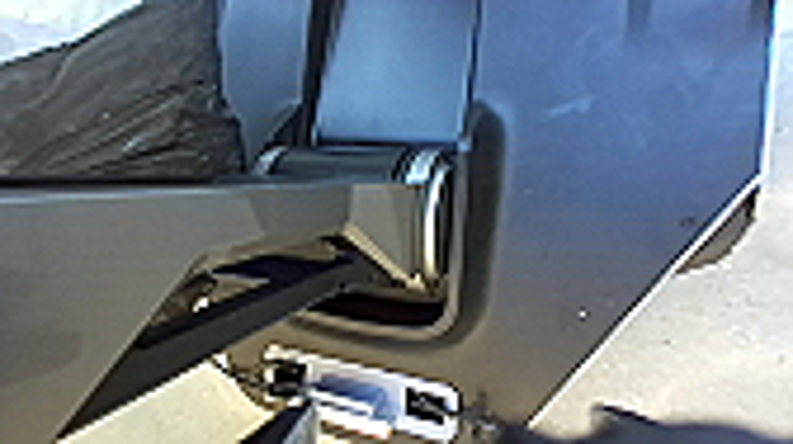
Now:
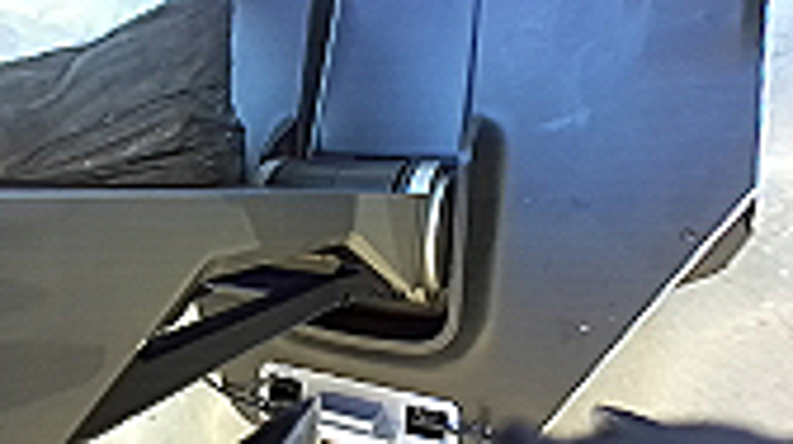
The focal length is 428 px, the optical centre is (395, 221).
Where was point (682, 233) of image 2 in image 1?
[682, 221]
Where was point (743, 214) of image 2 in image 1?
[744, 202]
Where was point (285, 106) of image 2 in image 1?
[287, 101]
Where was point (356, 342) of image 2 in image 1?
[359, 328]
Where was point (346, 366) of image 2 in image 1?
[350, 351]
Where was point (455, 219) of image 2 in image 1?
[455, 206]
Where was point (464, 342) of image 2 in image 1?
[464, 328]
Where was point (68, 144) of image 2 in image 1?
[66, 143]
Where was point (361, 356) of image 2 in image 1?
[363, 342]
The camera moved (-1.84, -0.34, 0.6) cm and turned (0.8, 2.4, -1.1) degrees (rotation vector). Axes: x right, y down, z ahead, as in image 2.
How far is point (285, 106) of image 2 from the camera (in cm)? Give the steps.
In image 1: (287, 101)
Lens distortion: small
With the camera's turn undone = (287, 101) rotated by (-0.8, -2.4, 1.1) degrees = (270, 104)
Parallax in x = 270 - 285 = -15 px
Pixels from centre = 270 - 395 = -125 px
Depth = (focal length * move right - pixels from centre * move ahead) / parallax = (428 * (-1.84) - (-125) * 0.6) / (-15) = (-787.52 - (-75)) / (-15) = -712.52 / (-15) = 47.5 cm
